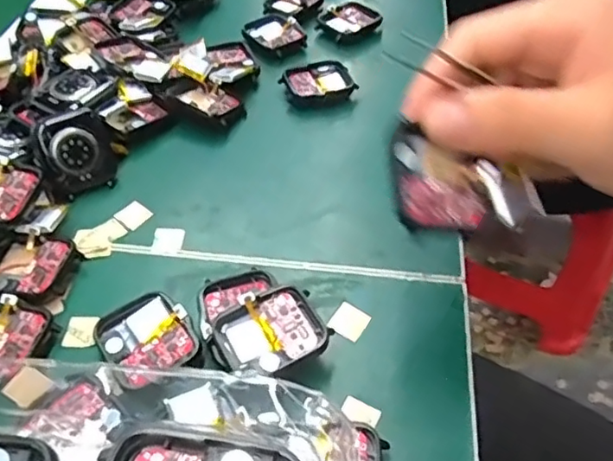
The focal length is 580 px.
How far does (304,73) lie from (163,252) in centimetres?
16.7

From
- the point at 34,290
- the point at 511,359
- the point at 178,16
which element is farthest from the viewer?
the point at 511,359

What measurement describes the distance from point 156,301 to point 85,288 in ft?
0.142

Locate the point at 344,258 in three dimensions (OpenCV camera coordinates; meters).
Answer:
(0.019, 0.014, 0.297)

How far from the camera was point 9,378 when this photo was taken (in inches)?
9.72

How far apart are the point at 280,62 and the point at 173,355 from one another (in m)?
0.242

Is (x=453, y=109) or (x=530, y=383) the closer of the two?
(x=453, y=109)

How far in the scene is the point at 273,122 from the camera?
0.376 meters

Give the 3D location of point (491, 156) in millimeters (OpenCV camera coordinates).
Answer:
(66, -26, 208)

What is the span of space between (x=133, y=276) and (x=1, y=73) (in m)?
0.187

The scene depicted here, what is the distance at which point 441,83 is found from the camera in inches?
8.19

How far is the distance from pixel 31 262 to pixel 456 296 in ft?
0.674

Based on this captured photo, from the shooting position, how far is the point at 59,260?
0.284 metres

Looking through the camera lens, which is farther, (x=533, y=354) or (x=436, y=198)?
(x=533, y=354)

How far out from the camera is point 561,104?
0.196 m

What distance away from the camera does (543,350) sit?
1068mm

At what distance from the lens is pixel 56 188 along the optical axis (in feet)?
1.049

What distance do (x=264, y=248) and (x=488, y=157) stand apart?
0.133 m

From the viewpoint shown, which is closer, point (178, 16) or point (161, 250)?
point (161, 250)

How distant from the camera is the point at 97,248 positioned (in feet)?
0.978

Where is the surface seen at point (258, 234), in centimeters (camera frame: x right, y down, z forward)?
(-2.5, 0.2, 31.0)

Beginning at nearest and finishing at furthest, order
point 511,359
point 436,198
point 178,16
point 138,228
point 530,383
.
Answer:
point 436,198
point 138,228
point 178,16
point 530,383
point 511,359

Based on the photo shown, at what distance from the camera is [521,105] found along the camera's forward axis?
0.198 meters
